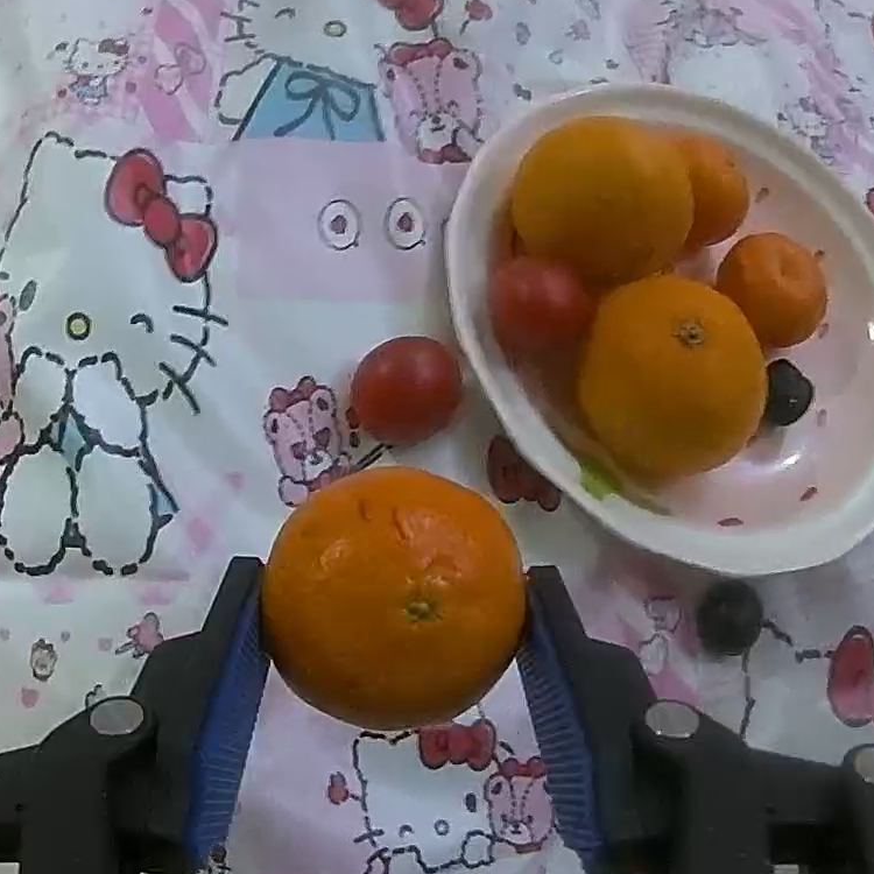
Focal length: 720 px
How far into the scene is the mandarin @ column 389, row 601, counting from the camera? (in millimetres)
97

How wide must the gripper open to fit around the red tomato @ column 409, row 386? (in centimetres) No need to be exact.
3

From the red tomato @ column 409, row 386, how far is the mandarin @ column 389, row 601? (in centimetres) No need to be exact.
11

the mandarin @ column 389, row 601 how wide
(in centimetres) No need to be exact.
4

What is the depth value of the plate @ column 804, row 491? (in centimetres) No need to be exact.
23

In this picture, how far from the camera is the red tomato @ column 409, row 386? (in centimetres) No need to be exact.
20

